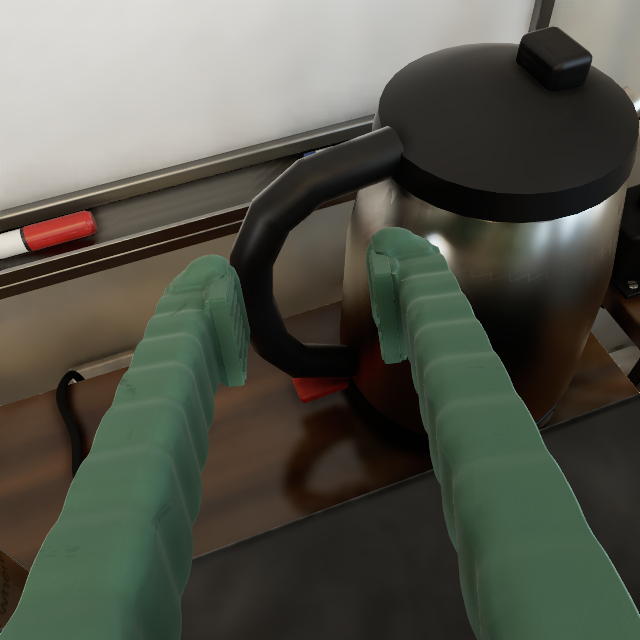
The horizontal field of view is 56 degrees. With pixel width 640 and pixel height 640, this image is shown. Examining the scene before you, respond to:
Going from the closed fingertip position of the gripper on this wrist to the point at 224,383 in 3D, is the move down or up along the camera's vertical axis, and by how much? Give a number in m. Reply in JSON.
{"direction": "down", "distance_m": 0.031}

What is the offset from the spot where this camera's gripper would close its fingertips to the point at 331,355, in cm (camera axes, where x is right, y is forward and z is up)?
(1.2, 14.3, -3.1)

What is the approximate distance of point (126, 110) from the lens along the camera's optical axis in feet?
1.383

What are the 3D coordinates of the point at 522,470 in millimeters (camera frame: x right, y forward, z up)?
(33, 98, -24)

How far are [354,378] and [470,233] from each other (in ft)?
0.528

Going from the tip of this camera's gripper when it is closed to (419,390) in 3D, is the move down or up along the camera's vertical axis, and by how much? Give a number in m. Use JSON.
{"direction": "down", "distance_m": 0.027}

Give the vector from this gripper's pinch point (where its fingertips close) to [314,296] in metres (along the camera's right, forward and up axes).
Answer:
(-0.001, 0.437, 0.017)

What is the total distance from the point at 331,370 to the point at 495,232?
0.152 metres

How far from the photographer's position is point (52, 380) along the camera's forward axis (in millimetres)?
627

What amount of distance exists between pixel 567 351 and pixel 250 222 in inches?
7.26

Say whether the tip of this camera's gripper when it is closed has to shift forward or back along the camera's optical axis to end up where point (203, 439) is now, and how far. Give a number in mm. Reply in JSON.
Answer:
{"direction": "back", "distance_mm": 75}

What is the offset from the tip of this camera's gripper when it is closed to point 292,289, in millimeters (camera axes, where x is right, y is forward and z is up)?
(-24, 415, 24)

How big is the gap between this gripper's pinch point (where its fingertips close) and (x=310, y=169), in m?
0.061

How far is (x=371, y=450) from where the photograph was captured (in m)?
0.401

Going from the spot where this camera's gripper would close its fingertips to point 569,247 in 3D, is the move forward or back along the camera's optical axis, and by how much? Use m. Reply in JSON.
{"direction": "forward", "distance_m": 0.035}

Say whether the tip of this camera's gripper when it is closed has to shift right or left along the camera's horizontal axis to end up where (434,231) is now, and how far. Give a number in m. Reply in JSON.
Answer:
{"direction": "right", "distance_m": 0.056}

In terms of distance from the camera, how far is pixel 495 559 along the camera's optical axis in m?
0.083

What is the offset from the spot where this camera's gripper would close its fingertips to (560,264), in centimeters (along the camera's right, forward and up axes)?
(11.3, 4.0, 1.6)

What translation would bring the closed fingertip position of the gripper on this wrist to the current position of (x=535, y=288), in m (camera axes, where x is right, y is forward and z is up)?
(0.104, 0.046, 0.006)

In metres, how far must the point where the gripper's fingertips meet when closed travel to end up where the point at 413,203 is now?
0.074
